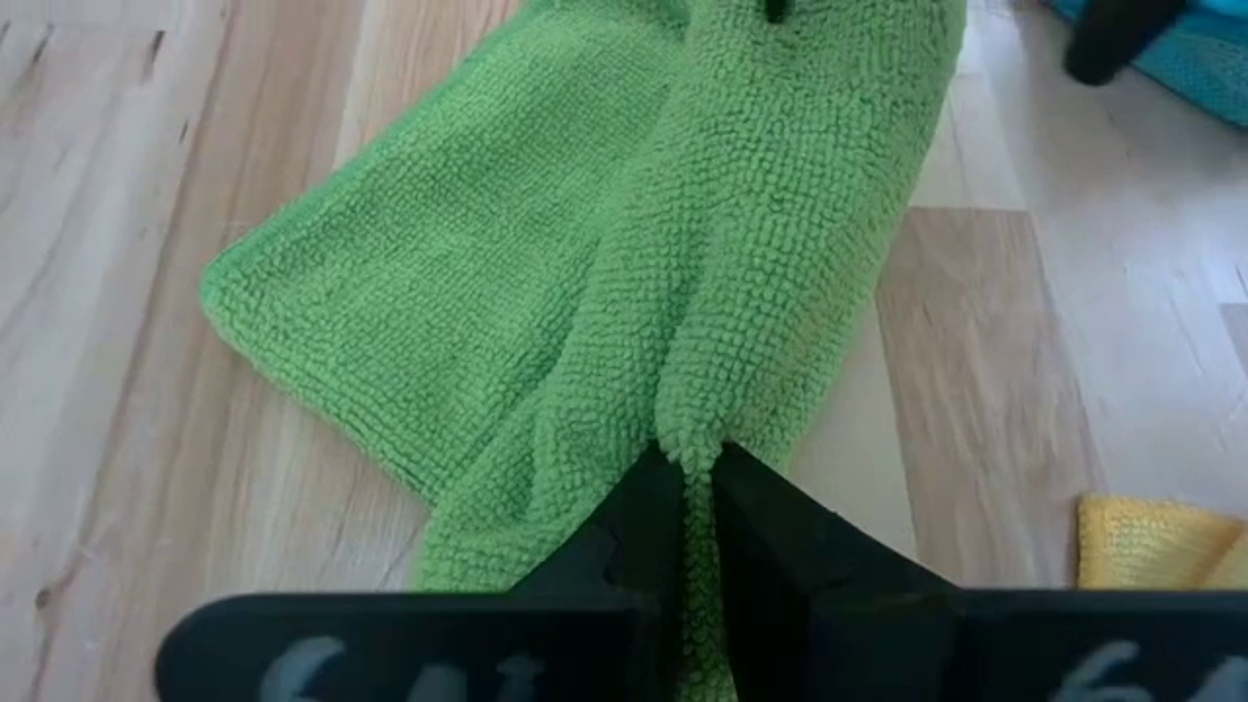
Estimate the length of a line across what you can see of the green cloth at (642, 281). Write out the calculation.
Physical size: about 11.7 cm
Opposite edges: (340, 171), (841, 353)
Size in the image = sqrt((841 - 340)^2 + (353 - 171)^2) = 533 px
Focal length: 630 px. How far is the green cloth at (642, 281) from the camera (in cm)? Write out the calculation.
Depth = focal length * physical size / size in the image = 630 * 11.7 / 533 = 13.8 cm
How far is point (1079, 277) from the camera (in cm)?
15.7
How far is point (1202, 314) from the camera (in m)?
0.156
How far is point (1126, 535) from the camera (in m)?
0.130
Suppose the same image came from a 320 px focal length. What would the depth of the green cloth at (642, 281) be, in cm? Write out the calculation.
Depth = focal length * physical size / size in the image = 320 * 11.7 / 533 = 7.0 cm
